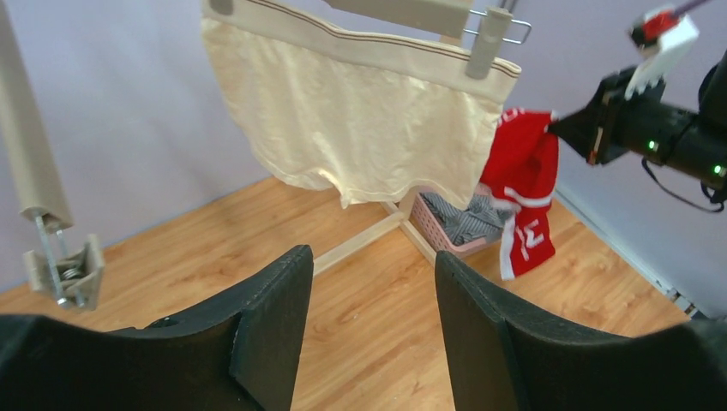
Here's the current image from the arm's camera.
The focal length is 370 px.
Question: To hide the red fabric @ x=521, y=167, which half of the photo should you cover, the left or right?
Answer: right

Question: Would turning the camera left reduce the error in centring the red fabric @ x=521, y=167?
Answer: no

